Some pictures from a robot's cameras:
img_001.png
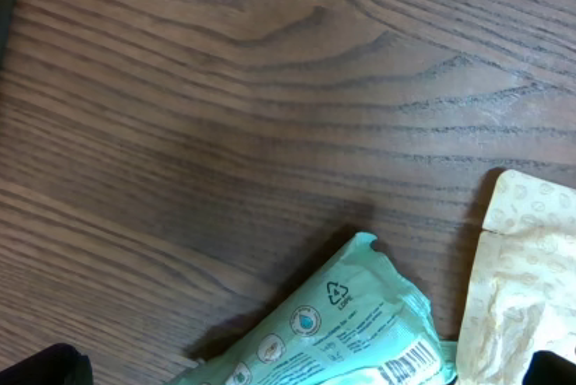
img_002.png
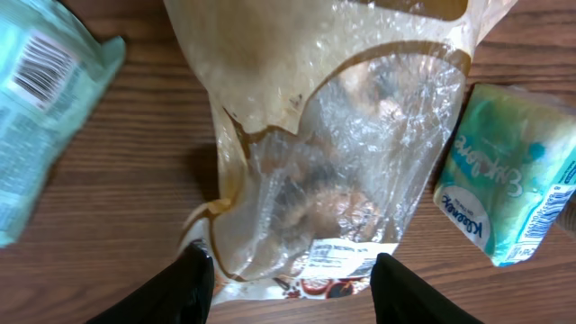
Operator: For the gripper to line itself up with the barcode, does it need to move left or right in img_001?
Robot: right
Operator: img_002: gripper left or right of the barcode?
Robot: right
